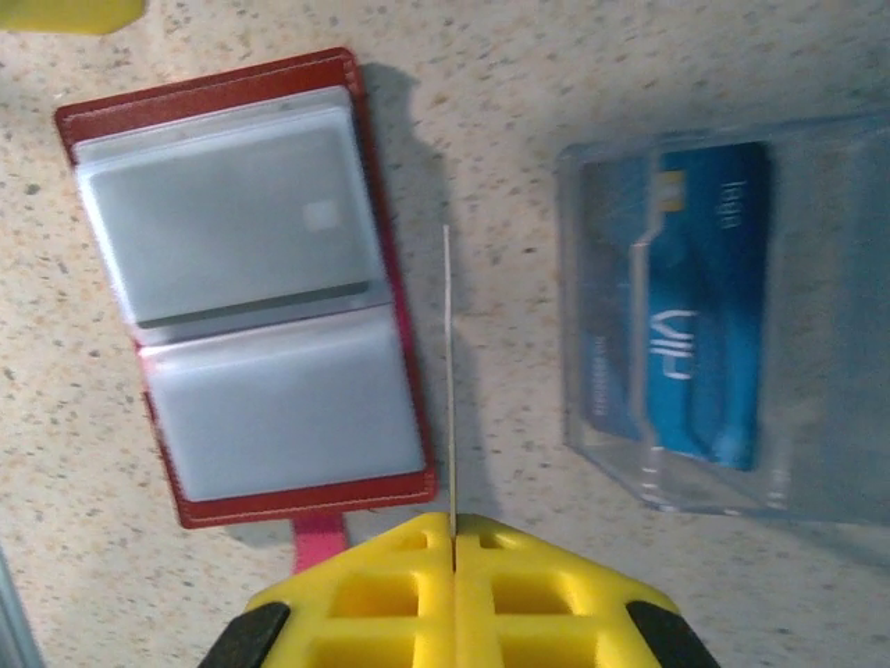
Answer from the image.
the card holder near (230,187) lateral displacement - 2.9 in to the left
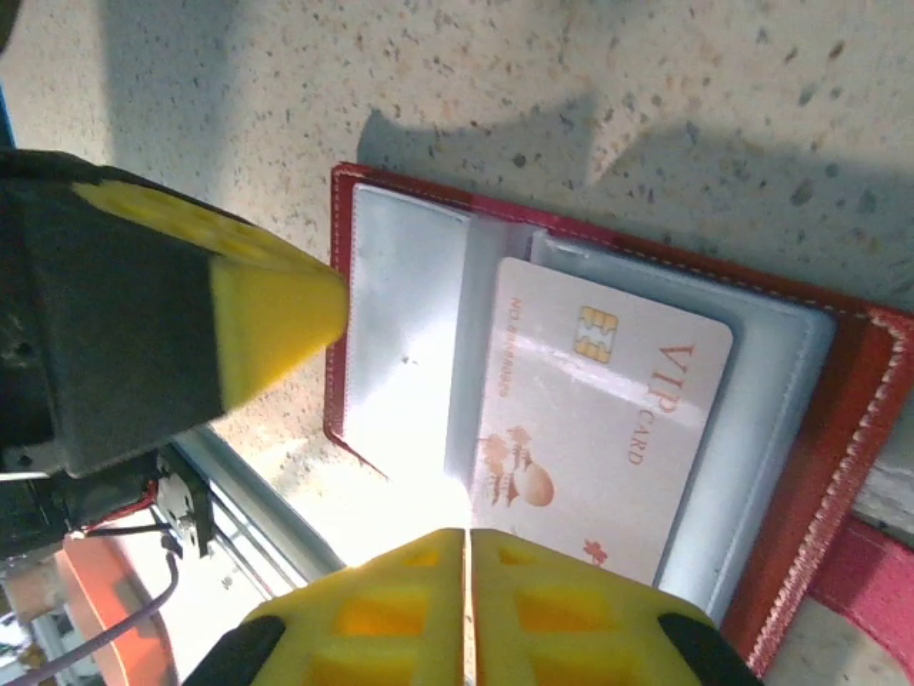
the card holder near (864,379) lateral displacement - 2.7 in to the right
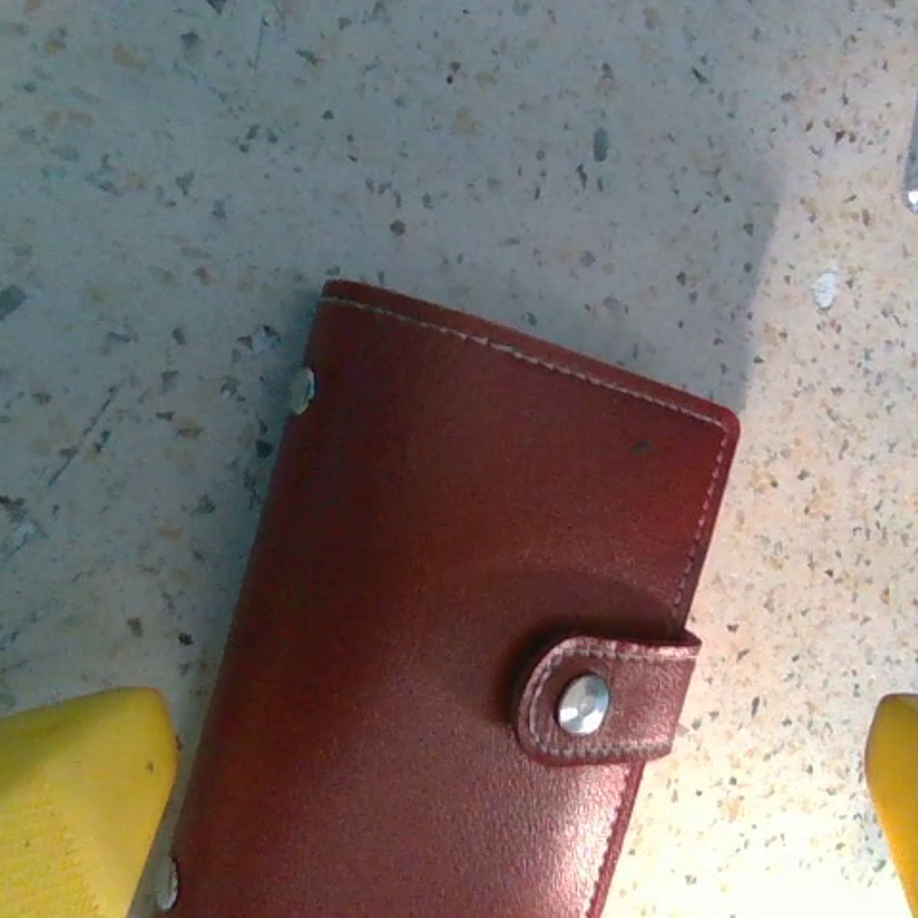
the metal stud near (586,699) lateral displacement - 0.4 in to the right
